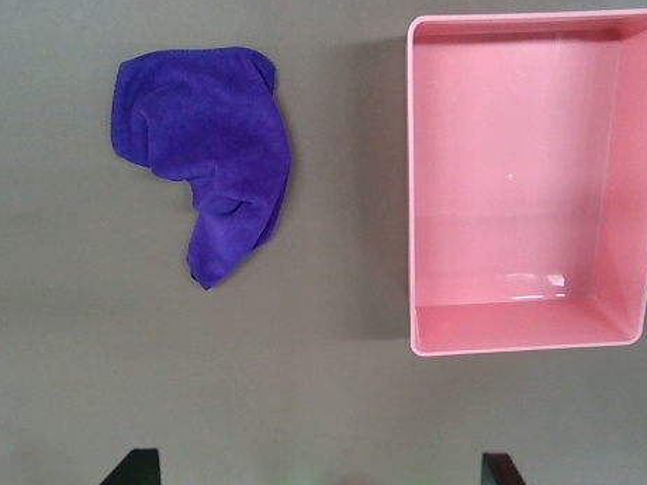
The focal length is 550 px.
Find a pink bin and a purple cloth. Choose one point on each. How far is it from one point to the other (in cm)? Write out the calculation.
Pink bin: at (542, 114), depth ≈ 57.9 cm
Purple cloth: at (194, 111), depth ≈ 55.0 cm
Difference across the image ≈ 36.2 cm
Depth difference = 57.9 - 55.0 = 2.9 cm
Straight-line distance = sqrt(difference across the image^2 + depth difference^2) = sqrt(36.2^2 + 2.9^2) = 36.3 cm
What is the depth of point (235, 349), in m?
0.669
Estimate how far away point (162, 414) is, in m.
0.697
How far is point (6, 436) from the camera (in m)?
0.700
